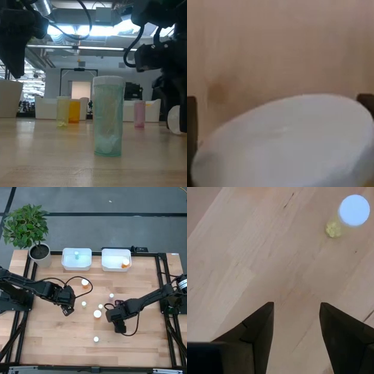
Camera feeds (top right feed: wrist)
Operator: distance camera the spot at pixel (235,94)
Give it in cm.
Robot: 11.6 cm.
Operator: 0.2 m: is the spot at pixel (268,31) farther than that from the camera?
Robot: No.
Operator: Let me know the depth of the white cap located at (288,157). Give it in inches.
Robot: 3.4 in.
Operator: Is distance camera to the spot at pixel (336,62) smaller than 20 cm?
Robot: Yes.
